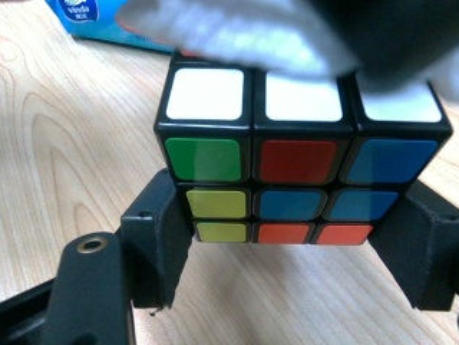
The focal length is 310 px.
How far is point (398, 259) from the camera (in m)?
0.08
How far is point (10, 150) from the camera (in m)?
0.19
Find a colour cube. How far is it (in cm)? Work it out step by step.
Location: (297, 154)
Edge pixels: (161, 145), (420, 170)
Apparent size = sqrt((420 - 161)^2 + (170 - 145)^2) = 260 px
Real size: about 5.3 cm
Depth = focal length * real size / apparent size = 310 * 5.3 / 260 = 6.3 cm
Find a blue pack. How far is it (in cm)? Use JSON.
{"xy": [85, 16], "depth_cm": 25.0}
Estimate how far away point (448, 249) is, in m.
0.07
